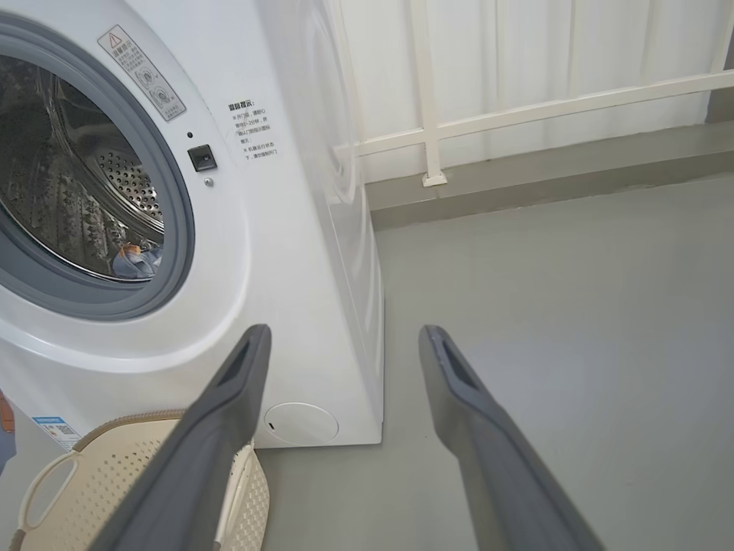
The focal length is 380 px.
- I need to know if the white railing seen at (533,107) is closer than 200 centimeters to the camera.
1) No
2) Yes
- 2
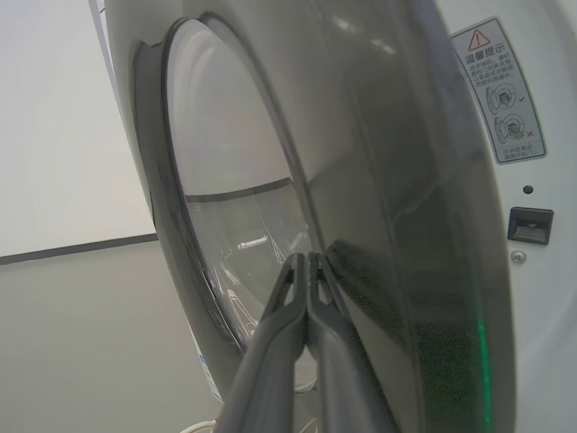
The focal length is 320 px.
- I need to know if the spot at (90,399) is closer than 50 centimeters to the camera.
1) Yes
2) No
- 2
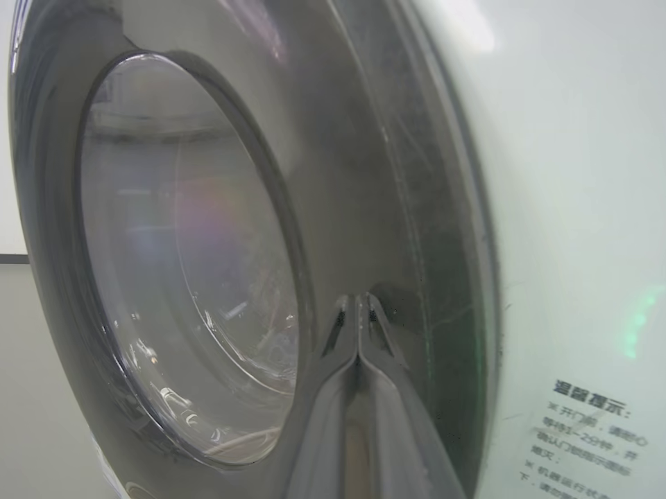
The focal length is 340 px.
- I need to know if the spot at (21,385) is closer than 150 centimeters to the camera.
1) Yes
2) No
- 1
